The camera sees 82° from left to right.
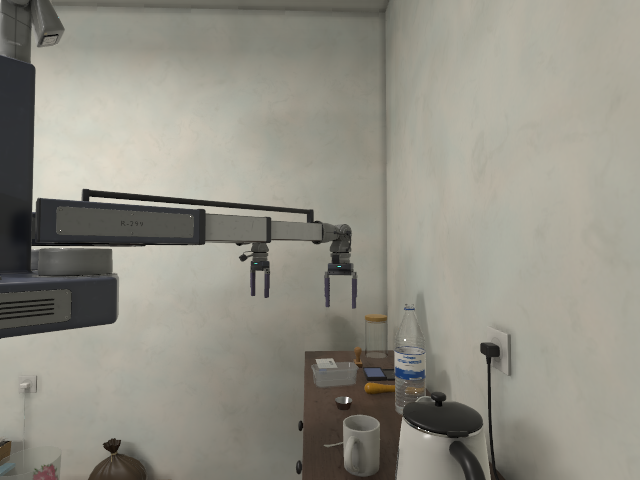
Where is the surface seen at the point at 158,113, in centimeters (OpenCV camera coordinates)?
(-82.2, -64.4, 188.2)

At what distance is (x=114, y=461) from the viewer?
1.71 meters

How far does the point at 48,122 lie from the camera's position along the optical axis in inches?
73.29

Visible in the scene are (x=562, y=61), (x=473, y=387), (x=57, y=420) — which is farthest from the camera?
(x=57, y=420)

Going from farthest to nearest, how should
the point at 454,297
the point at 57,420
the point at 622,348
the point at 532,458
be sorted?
the point at 57,420
the point at 454,297
the point at 532,458
the point at 622,348

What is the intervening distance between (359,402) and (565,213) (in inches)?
32.56

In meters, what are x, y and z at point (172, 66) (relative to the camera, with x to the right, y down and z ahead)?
(-0.754, -0.887, 1.892)

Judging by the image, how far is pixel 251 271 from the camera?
5.156 feet

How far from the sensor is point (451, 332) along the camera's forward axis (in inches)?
41.51

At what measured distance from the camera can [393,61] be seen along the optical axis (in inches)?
69.28

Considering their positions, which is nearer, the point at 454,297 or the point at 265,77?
the point at 454,297

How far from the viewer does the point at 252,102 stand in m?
1.90

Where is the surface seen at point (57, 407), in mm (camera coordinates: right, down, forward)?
(-1292, 824, 1821)

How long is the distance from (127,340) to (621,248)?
1.98 meters

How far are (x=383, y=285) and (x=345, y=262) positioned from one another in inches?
28.87

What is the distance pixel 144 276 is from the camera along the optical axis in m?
1.85

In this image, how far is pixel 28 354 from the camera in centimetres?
182.3

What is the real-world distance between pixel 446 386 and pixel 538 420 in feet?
1.47

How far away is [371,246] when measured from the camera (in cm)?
189.9

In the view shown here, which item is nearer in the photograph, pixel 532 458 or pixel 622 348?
pixel 622 348

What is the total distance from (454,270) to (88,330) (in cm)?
176.2

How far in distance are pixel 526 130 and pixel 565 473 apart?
587mm

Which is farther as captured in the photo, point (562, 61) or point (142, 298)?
point (142, 298)
